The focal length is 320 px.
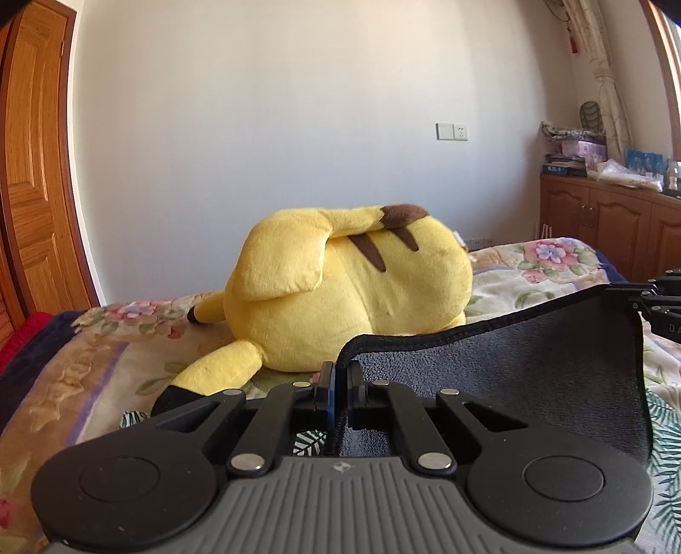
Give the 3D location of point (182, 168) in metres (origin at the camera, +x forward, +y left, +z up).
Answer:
(1.137, 0.680, 0.533)

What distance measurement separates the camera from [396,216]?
1.384ft

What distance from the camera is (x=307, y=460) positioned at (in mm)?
61

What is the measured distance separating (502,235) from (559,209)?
13.83 inches

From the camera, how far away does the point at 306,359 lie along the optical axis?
38.6cm

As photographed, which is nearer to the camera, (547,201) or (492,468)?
(492,468)

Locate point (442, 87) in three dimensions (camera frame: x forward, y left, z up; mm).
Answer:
(1157, -447, 940)

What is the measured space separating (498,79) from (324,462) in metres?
1.730

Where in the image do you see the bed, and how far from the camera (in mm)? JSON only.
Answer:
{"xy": [85, 384], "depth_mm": 337}

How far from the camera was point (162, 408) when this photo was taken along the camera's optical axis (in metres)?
0.288

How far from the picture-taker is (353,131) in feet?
3.919

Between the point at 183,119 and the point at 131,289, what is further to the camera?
the point at 131,289

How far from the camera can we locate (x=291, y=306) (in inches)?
14.63

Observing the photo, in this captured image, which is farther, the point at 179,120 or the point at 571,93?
the point at 571,93

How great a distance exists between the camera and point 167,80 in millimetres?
968

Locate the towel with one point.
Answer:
[511,367]

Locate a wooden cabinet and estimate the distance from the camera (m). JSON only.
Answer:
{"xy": [605, 226], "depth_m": 1.001}

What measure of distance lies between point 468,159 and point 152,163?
142.1 cm

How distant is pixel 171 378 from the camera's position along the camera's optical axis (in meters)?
0.400

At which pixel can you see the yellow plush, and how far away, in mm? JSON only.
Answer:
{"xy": [353, 290], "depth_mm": 407}

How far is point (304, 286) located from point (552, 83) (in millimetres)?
1851
